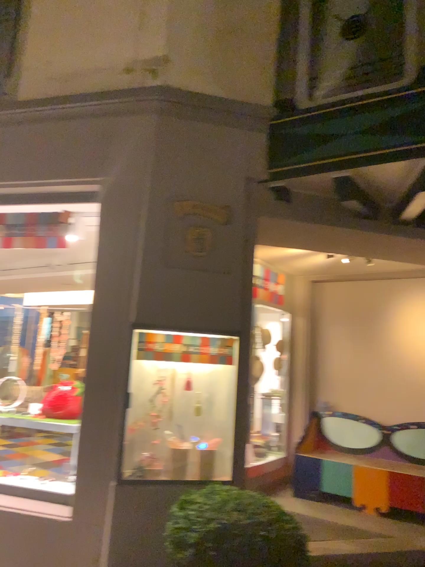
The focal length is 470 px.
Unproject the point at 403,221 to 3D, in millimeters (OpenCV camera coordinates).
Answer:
(1411, -412, 3475)

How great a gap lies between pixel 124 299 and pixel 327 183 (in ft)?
5.45

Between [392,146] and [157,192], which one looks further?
[157,192]

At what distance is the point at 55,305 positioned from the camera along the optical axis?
13.4ft

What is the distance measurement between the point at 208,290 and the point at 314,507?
9.22 ft

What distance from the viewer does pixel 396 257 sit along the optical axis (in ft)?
14.2

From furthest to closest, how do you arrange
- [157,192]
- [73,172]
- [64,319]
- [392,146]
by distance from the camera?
1. [64,319]
2. [73,172]
3. [157,192]
4. [392,146]

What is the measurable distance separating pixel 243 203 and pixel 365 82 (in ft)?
3.83

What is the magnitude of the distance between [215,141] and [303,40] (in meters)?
1.08

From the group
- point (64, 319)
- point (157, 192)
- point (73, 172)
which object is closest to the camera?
point (157, 192)

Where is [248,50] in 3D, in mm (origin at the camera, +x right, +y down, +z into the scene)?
(275, -1717, 3572)

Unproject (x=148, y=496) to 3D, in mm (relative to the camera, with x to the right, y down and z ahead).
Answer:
(-384, 1324, 2852)

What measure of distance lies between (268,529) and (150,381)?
115 centimetres

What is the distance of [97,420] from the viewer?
308cm

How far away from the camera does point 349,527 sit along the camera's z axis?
13.7 feet

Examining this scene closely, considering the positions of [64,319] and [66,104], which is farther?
[64,319]

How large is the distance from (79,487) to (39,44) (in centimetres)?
330

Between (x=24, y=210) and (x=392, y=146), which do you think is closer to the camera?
(x=392, y=146)

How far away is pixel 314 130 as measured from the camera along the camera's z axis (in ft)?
10.7

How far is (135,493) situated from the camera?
284cm

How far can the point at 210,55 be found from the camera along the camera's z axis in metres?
3.48

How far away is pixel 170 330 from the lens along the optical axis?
307 cm

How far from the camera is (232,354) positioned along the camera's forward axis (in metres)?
3.14
